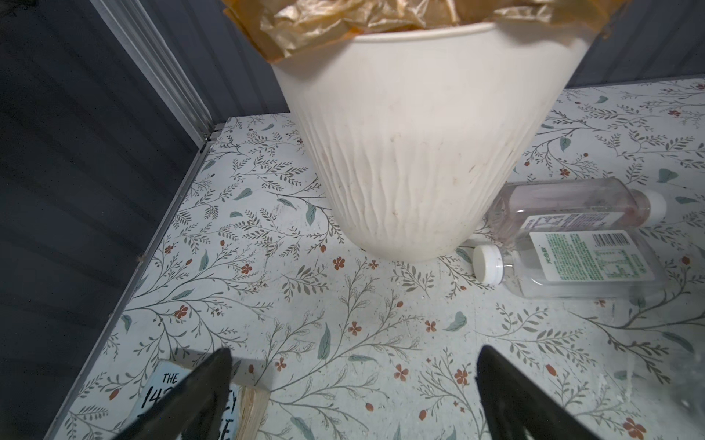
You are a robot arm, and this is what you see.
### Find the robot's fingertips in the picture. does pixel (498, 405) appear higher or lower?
Lower.

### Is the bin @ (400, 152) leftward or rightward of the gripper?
Right.

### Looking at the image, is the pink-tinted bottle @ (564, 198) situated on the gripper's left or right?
Right.

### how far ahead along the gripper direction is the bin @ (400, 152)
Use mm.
103 mm.

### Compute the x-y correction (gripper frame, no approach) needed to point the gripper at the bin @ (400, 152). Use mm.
32 mm right, then 51 mm up.

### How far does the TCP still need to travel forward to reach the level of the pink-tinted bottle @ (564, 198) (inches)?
7.0 in.

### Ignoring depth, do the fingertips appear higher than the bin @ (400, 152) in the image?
No.

